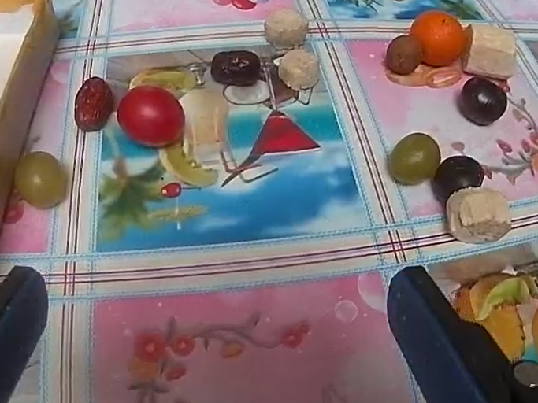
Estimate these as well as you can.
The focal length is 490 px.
### To slide the red tomato seen at column 151, row 115 to the horizontal centre of the photo, which way should it move, left or right? Format: JSON
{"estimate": "right"}

### Which half of the photo could you skip when looking for the part of the shallow tray seen at column 19, row 61, right or left? Format: JSON
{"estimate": "right"}

### Going straight to the green fruit seen at column 38, row 179 from the red tomato seen at column 151, row 115, does the wrist move toward the image's left or right side? Format: JSON
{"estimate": "left"}

